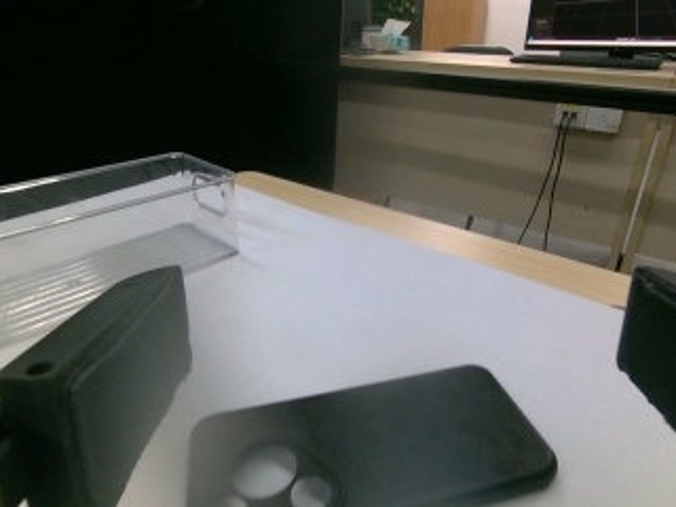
(1) Would the phone located at [379, 444] be more than 30 cm from the camera in this shot?
Solution: no
(2) The point at [467, 246] is how far from the camera? No need to be exact. Answer in a sentence.
Solution: Looking through the camera, the point at [467, 246] is about 47 cm away.
(3) Let me know the depth of the point at [518, 180]. No need to be exact. Answer in a sentence.
Solution: The camera is separated from the point at [518, 180] by 145 cm.
